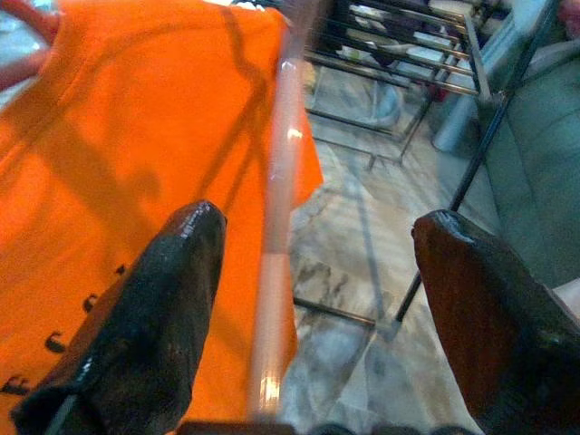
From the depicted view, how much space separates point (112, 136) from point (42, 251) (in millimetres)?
73

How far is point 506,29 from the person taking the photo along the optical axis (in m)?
1.13

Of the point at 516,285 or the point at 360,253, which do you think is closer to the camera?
the point at 516,285

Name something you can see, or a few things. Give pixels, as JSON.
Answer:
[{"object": "pink hanger", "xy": [276, 246]}]

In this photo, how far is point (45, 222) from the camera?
0.19m

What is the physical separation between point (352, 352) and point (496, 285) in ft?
2.78

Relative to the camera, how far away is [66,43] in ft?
0.60

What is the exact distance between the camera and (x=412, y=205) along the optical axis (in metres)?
1.15

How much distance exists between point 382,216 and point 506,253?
3.478 feet

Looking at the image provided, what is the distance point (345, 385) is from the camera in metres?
0.80

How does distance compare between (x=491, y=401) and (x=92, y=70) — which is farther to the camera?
(x=92, y=70)

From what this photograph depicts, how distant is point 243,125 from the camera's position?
26.6 cm

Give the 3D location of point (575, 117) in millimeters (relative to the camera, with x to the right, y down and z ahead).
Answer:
(687, -230, 877)

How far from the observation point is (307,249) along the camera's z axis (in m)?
1.00

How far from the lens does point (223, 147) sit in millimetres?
260

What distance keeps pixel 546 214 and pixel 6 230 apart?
1.04 m

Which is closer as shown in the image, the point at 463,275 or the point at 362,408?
the point at 463,275

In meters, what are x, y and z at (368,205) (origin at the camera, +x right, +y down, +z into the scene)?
(0.241, -0.024, 1.128)
